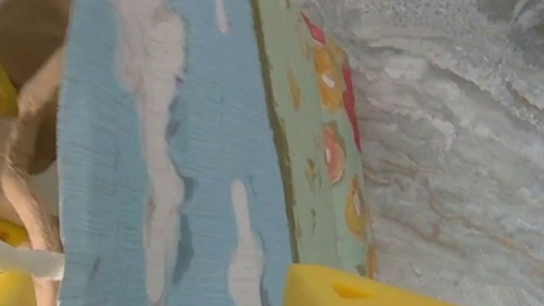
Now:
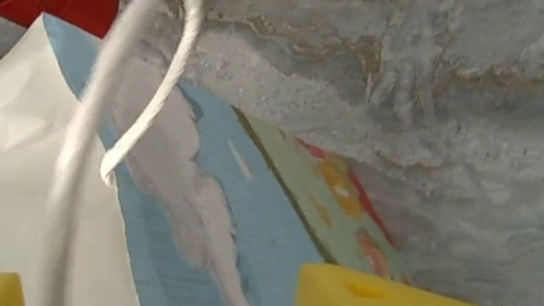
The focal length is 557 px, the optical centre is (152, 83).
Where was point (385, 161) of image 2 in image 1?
[515, 96]
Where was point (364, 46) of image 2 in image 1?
out of view
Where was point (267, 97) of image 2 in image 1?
out of view
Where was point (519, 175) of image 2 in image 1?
out of view
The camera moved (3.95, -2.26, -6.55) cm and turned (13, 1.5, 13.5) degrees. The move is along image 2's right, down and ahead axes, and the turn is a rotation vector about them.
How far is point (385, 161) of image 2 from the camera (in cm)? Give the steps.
Match in image 1: (515, 96)
Lens distortion: small
Corrected for the turn = (515, 96) rotated by (-13, -1.5, -13.5) degrees = (507, 138)
Shift in x = 507 - 385 = 122 px
Pixels from centre = 507 - 152 = 355 px
Depth = (focal length * move right - pixels from centre * move ahead) / shift = (557 * 3.95 - 355 * (-6.55)) / 122 = (2200.15 - (-2325.25)) / 122 = 4525.4 / 122 = 37.1 cm
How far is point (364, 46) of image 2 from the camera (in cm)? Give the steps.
Match in image 1: out of view, so can't triangulate
Estimated depth: about 39.9 cm
